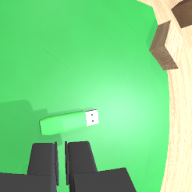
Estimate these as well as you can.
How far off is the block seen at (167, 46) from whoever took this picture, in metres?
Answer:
0.151
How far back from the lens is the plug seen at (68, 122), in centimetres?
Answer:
10.7
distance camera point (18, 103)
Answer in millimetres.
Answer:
94
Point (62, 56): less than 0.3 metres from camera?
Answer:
yes
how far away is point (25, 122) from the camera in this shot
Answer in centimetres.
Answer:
9.7
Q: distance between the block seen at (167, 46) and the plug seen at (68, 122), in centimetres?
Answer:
13.8
